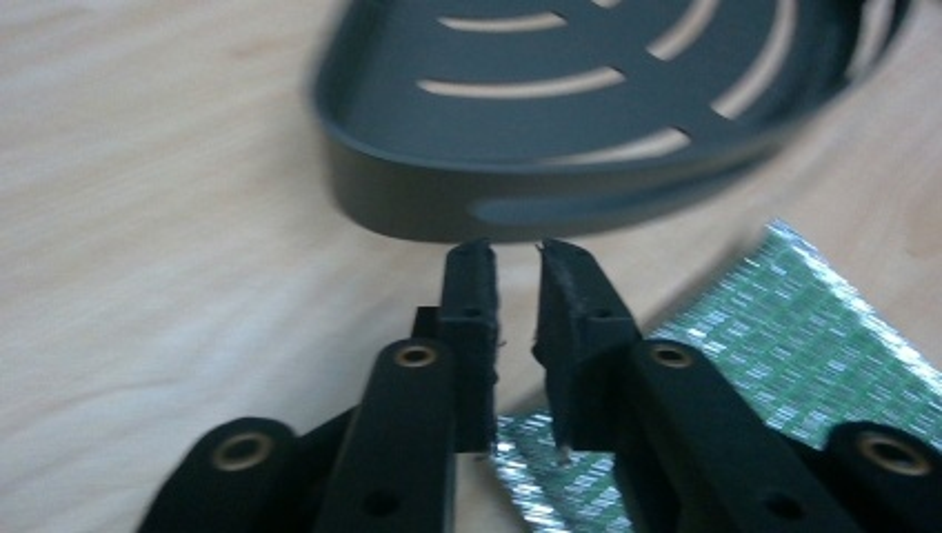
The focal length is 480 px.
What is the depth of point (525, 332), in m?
0.150
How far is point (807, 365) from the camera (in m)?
0.155
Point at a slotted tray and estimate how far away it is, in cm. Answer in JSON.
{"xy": [532, 118], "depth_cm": 19.0}
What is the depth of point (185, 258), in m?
0.149
